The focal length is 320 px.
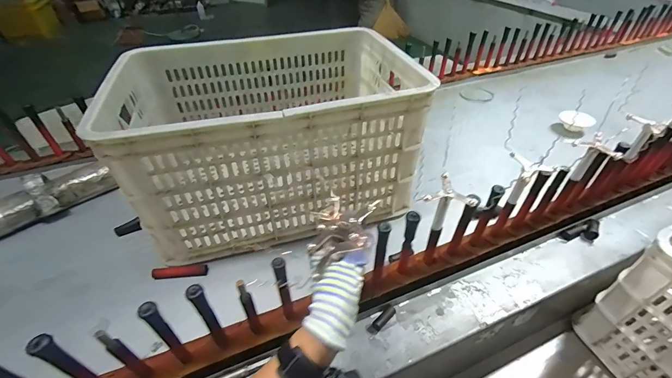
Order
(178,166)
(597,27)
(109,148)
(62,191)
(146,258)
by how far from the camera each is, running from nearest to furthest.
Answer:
(109,148), (178,166), (146,258), (62,191), (597,27)

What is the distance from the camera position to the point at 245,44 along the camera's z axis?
716 millimetres

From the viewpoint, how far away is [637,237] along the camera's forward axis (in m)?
0.65

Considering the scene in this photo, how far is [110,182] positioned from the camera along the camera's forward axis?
76.2cm

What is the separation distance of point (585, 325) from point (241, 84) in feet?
3.06

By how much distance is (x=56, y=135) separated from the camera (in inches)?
35.34

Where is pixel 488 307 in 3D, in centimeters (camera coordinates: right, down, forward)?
(25.7, 19.9, 54.1)

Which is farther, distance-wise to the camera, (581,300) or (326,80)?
(326,80)

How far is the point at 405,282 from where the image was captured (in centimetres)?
55.2

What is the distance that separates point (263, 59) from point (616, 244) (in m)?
0.85

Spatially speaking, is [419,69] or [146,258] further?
[146,258]

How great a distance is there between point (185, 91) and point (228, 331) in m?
0.57

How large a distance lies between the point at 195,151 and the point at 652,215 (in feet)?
3.05

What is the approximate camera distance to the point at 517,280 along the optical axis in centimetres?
58.4

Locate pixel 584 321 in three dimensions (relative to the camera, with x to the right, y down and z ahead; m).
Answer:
(0.514, 0.274, 0.666)

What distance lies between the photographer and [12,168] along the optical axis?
31.37 inches

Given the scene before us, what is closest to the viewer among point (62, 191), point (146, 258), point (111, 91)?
point (111, 91)

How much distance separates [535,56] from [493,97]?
42.6 cm

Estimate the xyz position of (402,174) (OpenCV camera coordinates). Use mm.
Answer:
(130, -29, 624)

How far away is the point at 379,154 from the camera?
22.74 inches

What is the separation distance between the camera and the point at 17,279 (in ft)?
1.96

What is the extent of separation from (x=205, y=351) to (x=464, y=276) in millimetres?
447

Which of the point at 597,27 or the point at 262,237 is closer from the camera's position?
the point at 262,237
